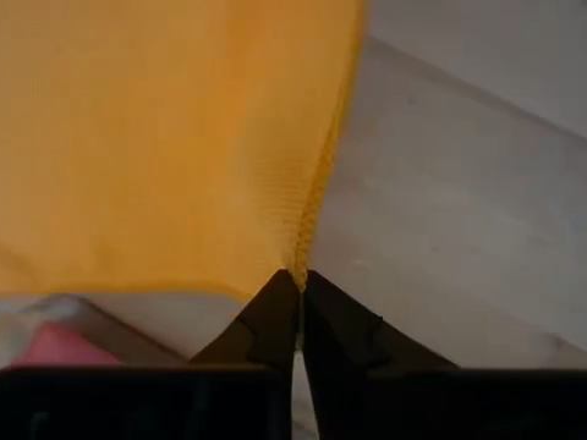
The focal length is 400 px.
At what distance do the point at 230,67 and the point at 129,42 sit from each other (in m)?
0.06

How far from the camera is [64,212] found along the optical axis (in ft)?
0.75

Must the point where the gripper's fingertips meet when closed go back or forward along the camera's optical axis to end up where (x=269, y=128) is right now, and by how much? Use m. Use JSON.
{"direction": "forward", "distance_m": 0.088}

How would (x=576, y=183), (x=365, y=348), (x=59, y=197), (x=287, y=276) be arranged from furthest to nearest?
(x=59, y=197) > (x=576, y=183) > (x=287, y=276) > (x=365, y=348)

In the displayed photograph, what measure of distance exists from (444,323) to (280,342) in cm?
17.8

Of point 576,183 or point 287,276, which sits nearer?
point 287,276

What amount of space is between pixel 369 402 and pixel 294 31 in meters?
0.17

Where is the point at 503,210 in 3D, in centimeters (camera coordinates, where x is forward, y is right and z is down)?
(20.0, 10.2, -0.4)

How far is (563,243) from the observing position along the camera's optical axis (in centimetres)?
20.1

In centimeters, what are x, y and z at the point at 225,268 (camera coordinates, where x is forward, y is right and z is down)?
(22.1, -3.8, 2.7)

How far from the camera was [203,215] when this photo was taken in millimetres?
218

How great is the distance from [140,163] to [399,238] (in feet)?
0.48

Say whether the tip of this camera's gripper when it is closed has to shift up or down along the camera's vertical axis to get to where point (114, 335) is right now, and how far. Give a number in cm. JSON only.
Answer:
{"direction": "down", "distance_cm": 5.5}

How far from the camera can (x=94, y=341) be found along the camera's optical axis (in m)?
0.25

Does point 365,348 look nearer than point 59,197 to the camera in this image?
Yes

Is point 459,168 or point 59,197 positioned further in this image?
point 59,197

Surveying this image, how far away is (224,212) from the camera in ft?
0.70

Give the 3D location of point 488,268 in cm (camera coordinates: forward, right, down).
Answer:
(20.8, 9.9, 2.5)

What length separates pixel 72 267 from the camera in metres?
0.24

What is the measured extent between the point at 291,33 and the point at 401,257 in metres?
0.12

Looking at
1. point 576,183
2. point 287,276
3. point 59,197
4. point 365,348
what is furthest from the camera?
point 59,197

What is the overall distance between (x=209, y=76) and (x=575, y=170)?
0.18 metres

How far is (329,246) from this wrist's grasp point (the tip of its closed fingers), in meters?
0.11

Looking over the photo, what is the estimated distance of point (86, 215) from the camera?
0.23 m

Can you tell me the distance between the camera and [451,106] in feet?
0.63

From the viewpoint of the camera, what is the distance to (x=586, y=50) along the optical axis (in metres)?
0.18

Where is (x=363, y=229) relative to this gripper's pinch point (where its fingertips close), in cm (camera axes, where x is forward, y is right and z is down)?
(10.2, 3.4, -1.5)
